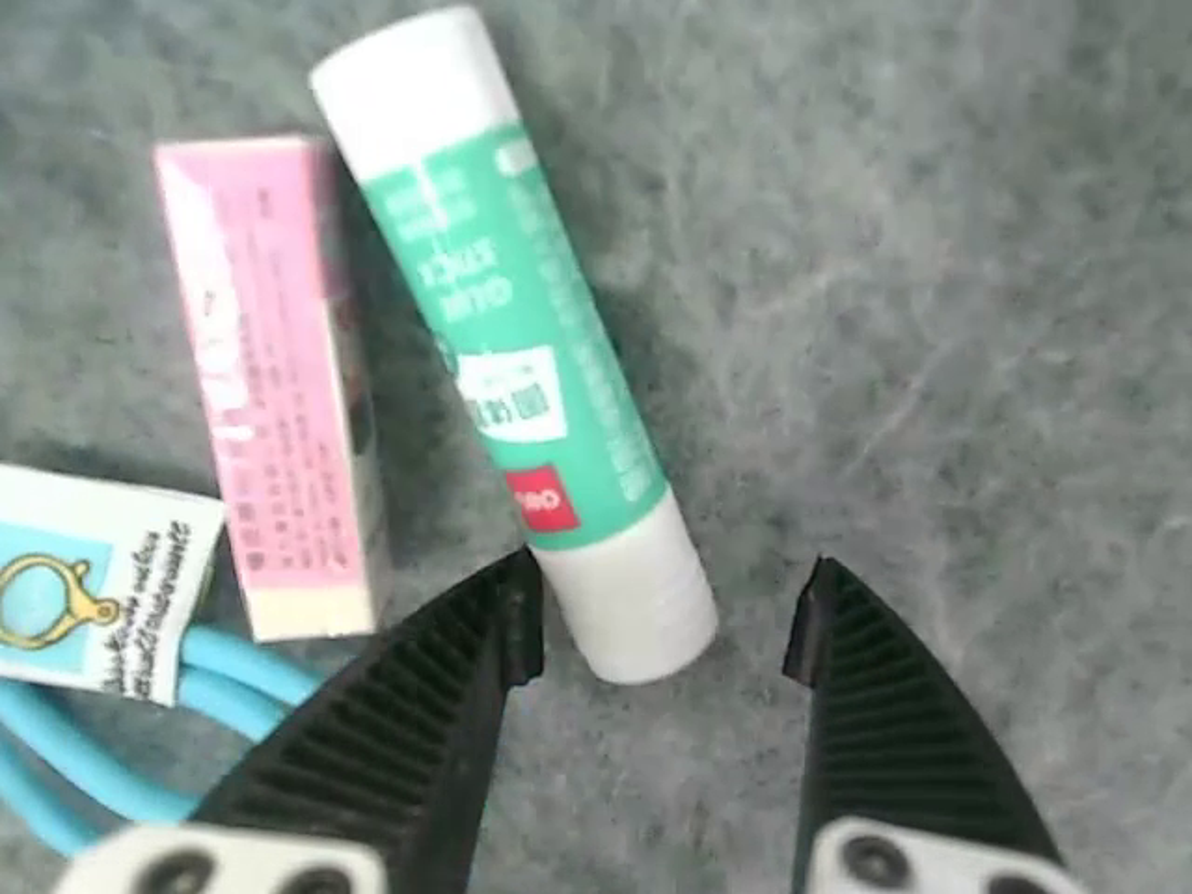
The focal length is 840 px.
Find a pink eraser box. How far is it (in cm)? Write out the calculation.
Location: (282, 373)
Endpoints: (241, 140), (318, 637)
Size in pixels = √((318 − 241)² + (637 − 140)²) = 503 px
Actual size ≈ 5.8 cm
Distance = focal length × actual size ÷ size in pixels = 840 × 5.8 ÷ 503 = 9.7 cm
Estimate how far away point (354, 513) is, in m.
0.10
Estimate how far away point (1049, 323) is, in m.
0.12
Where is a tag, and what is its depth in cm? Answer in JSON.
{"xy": [94, 580], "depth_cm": 10.8}
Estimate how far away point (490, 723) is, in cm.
10.6
